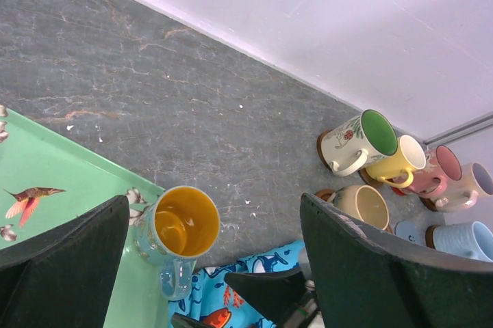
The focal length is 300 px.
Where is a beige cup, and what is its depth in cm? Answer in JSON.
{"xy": [358, 199], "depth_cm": 55.6}
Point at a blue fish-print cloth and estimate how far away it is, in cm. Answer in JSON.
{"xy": [213, 301], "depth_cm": 41.0}
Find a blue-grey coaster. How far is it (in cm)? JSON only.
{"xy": [405, 228], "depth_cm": 69.0}
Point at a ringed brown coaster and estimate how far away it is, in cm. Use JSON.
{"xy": [322, 136], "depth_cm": 67.6}
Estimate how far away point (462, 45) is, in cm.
62.2
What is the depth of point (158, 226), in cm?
43.5
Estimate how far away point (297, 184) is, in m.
0.597
